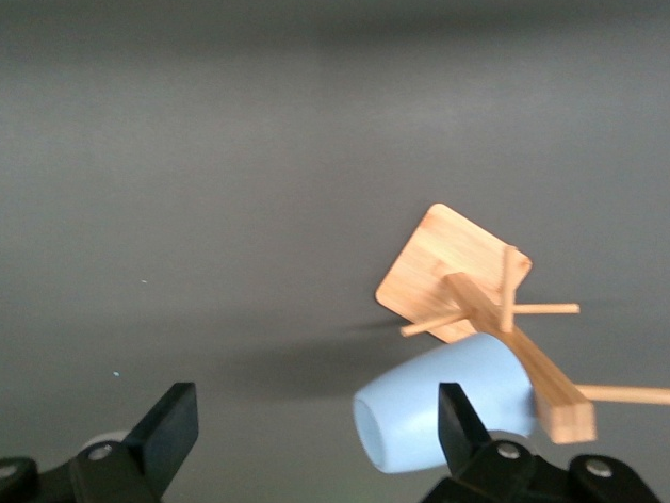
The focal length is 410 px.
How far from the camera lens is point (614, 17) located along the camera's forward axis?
509 mm

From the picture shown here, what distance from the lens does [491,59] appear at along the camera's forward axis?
525 millimetres

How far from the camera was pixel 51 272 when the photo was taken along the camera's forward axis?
0.606 m

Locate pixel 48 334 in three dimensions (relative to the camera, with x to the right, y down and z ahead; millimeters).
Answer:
(-436, 126, 622)

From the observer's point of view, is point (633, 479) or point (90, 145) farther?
point (90, 145)

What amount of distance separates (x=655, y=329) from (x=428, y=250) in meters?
0.341

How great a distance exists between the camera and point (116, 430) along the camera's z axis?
0.644 m

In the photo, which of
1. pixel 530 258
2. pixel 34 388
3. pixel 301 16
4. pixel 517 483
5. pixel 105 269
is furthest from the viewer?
pixel 34 388

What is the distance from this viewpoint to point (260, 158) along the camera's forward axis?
561 millimetres

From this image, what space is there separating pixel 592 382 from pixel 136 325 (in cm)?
67.2

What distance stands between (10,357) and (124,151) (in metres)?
0.373

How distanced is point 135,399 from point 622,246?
741 millimetres

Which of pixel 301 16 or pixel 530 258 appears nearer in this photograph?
pixel 301 16

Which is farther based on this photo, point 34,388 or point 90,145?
point 34,388

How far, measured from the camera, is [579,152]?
0.537 meters

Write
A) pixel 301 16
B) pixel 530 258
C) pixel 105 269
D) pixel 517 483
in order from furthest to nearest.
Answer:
pixel 105 269 → pixel 530 258 → pixel 301 16 → pixel 517 483

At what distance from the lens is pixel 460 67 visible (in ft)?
1.734

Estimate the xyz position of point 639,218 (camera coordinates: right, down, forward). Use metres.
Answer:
(0.409, -0.044, 0.547)

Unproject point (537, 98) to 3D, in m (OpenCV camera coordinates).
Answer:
(0.262, -0.198, 0.529)

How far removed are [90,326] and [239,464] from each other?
0.311m

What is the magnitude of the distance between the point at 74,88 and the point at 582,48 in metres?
0.673

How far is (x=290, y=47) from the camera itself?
0.536m

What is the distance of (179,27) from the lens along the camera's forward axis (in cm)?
53.9
